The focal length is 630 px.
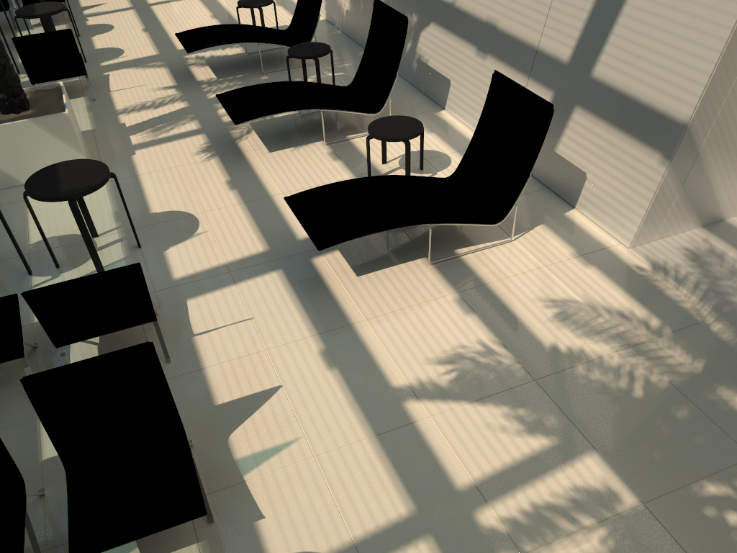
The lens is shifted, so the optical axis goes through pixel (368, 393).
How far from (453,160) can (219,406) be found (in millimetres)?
4069

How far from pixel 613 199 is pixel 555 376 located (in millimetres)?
2128

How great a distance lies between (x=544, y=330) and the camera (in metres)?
4.77

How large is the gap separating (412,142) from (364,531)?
511 cm

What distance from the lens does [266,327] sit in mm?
4947

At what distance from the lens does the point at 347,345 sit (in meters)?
4.75

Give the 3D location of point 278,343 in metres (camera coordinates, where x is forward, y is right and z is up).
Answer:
(4.81, -0.69, 0.38)

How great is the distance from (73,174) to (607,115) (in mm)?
4602

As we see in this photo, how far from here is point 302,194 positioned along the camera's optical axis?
5498 mm

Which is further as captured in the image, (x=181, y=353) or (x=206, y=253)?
(x=206, y=253)

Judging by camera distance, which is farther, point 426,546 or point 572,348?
point 572,348

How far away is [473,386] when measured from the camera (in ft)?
14.4

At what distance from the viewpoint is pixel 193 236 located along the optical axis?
594 centimetres

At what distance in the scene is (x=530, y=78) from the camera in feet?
20.6

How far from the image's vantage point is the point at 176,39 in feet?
33.5

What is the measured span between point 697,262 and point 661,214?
0.50 metres

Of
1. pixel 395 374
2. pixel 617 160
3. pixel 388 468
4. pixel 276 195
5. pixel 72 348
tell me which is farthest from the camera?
pixel 276 195

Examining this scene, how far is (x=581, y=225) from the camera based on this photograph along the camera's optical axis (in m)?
5.78

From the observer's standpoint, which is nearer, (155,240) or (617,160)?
(617,160)

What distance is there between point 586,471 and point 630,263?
2337 millimetres

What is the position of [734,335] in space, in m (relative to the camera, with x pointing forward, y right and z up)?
(4.64, 2.71, 0.43)

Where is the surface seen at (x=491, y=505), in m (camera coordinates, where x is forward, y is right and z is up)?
(3.70, 0.73, -0.66)

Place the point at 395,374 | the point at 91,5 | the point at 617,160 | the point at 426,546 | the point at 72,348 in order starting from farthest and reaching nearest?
the point at 91,5 → the point at 617,160 → the point at 72,348 → the point at 395,374 → the point at 426,546
